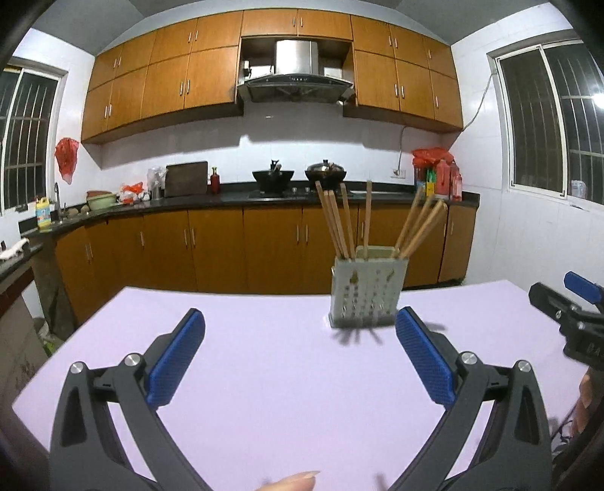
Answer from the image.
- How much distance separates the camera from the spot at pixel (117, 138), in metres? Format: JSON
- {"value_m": 1.640}
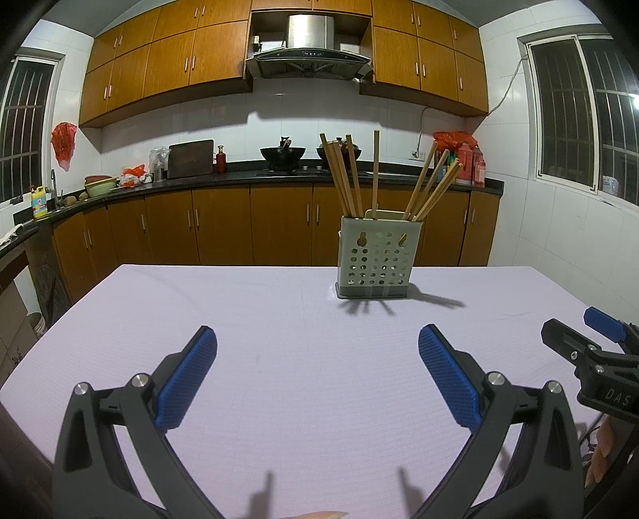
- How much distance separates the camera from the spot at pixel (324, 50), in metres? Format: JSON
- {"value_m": 1.201}
